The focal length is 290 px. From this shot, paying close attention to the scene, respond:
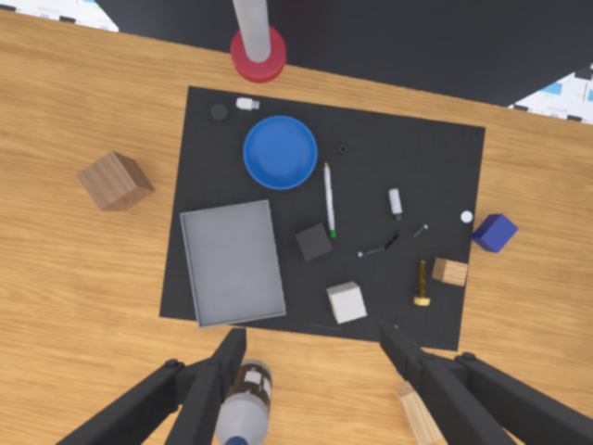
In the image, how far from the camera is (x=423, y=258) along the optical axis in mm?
502

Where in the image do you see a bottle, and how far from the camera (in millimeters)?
(246,406), 375 millimeters

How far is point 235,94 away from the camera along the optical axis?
19.38 inches

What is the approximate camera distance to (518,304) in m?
0.51

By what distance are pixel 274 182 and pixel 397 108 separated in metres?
0.25

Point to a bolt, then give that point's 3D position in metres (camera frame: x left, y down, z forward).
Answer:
(369, 251), at (-0.122, 0.049, 0.492)

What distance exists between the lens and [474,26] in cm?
63.3

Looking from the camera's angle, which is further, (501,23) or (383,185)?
(501,23)

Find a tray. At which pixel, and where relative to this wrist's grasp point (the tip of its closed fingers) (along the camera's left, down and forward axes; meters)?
[233, 264], offset (0.115, 0.011, 0.337)

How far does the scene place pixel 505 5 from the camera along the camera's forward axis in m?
0.57

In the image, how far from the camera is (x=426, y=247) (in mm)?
502

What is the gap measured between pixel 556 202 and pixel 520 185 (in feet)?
0.23

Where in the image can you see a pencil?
[329, 200]

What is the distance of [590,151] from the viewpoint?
0.51m

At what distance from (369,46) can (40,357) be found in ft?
3.14

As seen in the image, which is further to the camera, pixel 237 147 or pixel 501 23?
pixel 501 23

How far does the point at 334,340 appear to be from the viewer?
498 mm

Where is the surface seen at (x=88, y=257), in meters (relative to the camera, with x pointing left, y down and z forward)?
(0.345, 0.058, 0.486)

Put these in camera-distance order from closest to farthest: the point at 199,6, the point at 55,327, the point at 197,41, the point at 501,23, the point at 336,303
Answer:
1. the point at 336,303
2. the point at 55,327
3. the point at 501,23
4. the point at 199,6
5. the point at 197,41

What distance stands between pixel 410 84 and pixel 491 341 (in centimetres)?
75.1

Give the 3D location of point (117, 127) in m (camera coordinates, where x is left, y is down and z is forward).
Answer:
(0.298, -0.158, 0.487)

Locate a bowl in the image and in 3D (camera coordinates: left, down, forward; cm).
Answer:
[280, 152], at (2.7, -11.7, 49.1)

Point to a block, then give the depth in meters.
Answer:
(313, 241), 0.451 meters
